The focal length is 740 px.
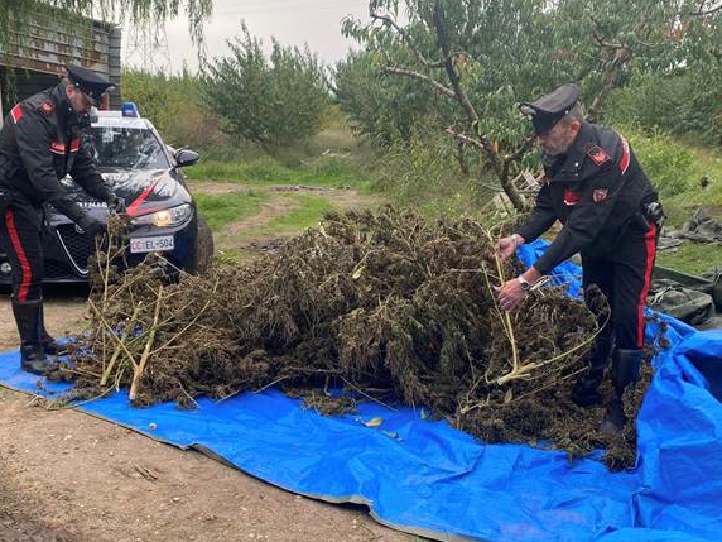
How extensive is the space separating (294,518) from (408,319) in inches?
55.6

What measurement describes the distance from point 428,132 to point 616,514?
1196 centimetres

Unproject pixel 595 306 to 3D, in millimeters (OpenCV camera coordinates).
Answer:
(1366, 206, 4319)

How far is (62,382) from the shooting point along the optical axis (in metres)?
4.81

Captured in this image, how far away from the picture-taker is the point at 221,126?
30618 mm

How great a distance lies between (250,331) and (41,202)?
173cm

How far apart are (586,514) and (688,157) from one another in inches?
531

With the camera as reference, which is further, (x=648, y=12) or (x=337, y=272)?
(x=648, y=12)

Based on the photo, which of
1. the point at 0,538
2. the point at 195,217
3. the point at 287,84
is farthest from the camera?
the point at 287,84

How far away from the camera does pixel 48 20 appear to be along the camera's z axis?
9355 millimetres

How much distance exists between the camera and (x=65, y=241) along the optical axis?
21.0 ft

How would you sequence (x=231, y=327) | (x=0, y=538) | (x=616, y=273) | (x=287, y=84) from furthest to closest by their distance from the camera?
(x=287, y=84), (x=231, y=327), (x=616, y=273), (x=0, y=538)

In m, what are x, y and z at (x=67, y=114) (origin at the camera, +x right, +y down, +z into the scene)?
(-1.97, -1.05, 4.95)

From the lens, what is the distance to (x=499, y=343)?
420cm

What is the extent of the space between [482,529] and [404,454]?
75cm

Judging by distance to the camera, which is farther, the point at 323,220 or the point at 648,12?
the point at 648,12

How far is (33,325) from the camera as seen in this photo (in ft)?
16.4

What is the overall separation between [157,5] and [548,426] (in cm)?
773

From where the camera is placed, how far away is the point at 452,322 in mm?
4301

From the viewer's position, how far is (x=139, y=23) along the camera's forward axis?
9.33m

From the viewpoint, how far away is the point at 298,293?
4.62 meters

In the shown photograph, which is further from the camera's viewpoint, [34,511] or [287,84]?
[287,84]

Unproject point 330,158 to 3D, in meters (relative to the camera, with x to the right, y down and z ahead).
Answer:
(-1.23, -4.48, 29.43)
